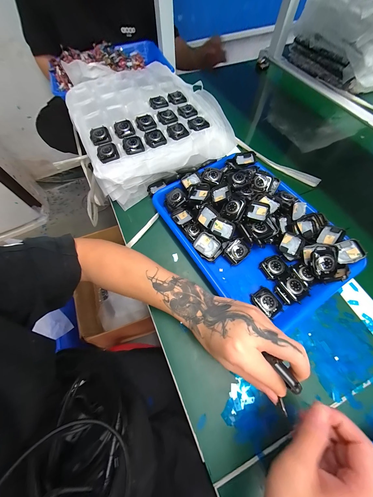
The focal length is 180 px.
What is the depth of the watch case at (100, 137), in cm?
38.5
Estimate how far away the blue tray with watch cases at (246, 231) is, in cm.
34.3
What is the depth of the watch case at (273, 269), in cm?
31.9
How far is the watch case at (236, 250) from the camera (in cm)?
32.5
